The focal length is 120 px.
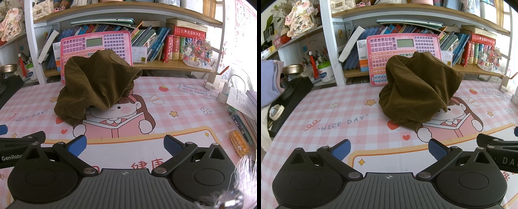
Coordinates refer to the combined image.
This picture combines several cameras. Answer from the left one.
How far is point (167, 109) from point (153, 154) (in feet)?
0.507

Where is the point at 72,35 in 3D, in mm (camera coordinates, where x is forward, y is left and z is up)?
(460, 249, 339)

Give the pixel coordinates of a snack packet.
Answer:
(239, 143)

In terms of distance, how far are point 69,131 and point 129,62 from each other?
1.179 feet

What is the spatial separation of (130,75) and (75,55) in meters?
0.289

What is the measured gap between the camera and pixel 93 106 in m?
0.345

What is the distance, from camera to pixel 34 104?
37.0 centimetres

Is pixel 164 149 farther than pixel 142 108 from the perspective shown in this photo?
No

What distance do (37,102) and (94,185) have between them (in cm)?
46.4

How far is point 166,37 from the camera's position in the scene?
47.4 centimetres

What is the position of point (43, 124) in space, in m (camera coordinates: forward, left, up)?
(0.289, 0.236, -0.049)

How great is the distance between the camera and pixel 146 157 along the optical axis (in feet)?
0.714

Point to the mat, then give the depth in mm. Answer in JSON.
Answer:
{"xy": [176, 102], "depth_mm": 355}

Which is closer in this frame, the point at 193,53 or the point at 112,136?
the point at 112,136

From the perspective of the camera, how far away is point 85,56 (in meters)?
0.453

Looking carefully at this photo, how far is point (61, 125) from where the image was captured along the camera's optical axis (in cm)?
28.8

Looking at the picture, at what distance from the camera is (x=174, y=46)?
0.551m

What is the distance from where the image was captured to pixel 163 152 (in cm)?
22.4

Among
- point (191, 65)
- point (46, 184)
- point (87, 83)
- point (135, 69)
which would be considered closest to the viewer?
point (46, 184)
